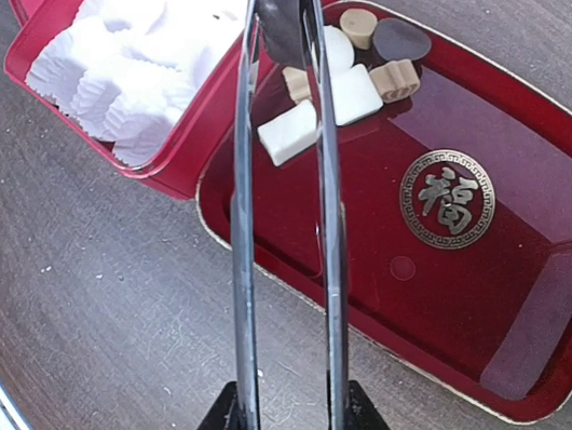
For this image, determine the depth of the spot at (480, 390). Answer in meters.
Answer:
Around 0.16 meters.
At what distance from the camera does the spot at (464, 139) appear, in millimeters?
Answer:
Roughly 190 millimeters from the viewpoint.
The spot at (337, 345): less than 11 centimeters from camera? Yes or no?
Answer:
yes
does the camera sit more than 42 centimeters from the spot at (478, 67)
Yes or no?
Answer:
no
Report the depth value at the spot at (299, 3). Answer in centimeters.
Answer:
Approximately 10 centimeters.
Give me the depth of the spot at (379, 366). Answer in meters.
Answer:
About 0.18 meters from the camera.
